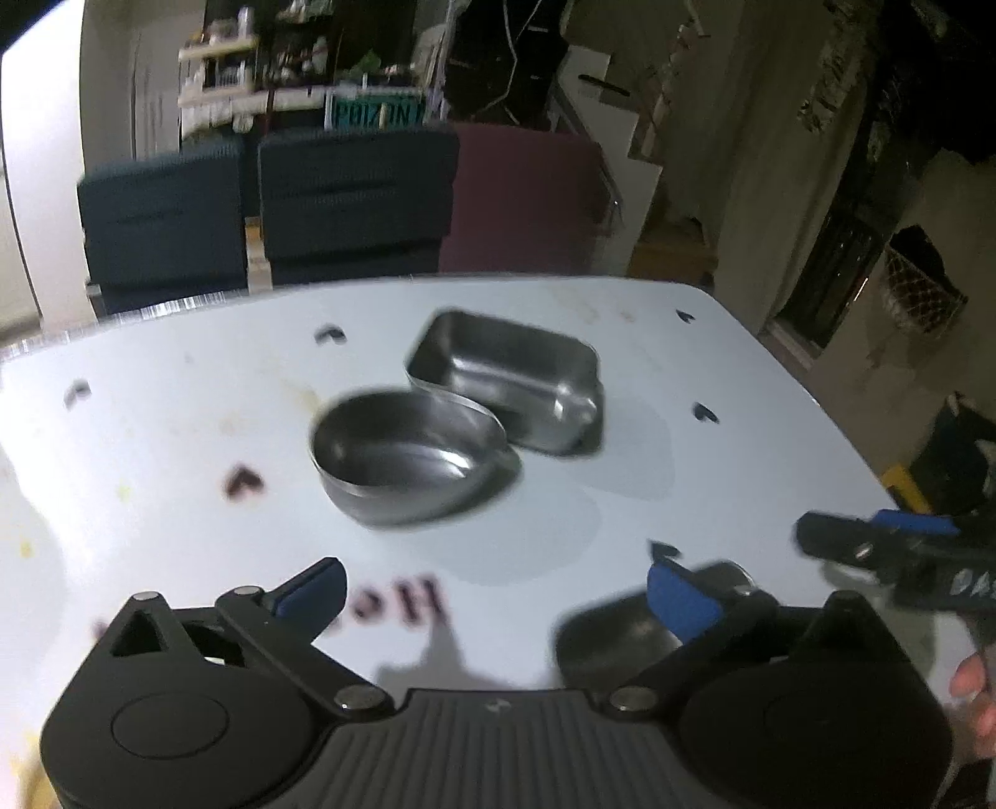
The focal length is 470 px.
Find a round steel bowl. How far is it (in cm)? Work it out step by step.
Pixel: (408, 458)
Edge pixels: (404, 388), (423, 522)
Apparent size = √((423 - 404)² + (522 - 388)²) = 135 px
Physical size ≈ 8.6 cm
Distance from the camera = focal length × physical size / apparent size = 470 × 8.6 / 135 = 29.9 cm
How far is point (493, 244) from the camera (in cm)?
174.3
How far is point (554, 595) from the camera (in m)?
0.267
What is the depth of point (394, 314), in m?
0.432
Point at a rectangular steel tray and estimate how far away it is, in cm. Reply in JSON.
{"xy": [508, 377], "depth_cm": 39.1}
